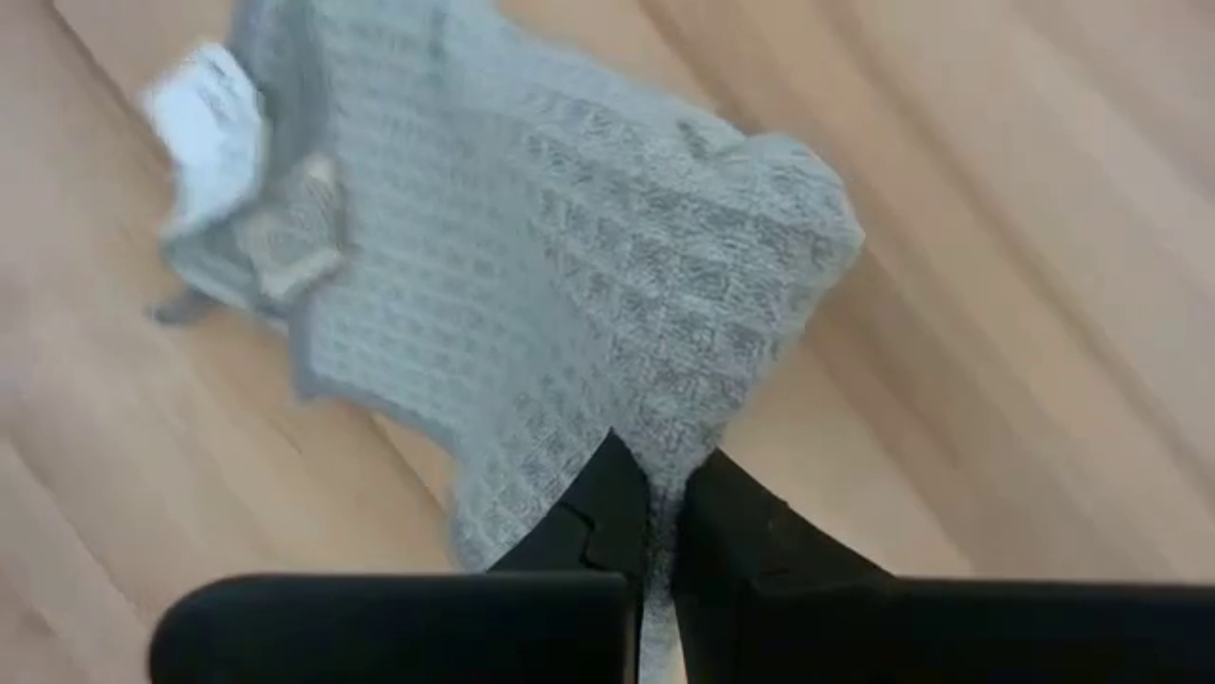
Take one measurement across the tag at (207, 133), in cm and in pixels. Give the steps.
Real size ≈ 4.8 cm
Edge pixels: (194, 50), (221, 217)
Size in pixels = sqrt((221 - 194)^2 + (217 - 50)^2) = 169 px
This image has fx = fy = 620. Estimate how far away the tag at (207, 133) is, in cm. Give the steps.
Distance from the camera = focal length * real size / size in pixels = 620 * 4.8 / 169 = 17.6 cm
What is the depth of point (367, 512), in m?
0.203
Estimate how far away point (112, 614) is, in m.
0.241
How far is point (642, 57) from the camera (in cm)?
16.0
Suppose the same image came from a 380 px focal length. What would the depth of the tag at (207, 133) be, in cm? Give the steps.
Distance from the camera = focal length * real size / size in pixels = 380 * 4.8 / 169 = 10.8 cm
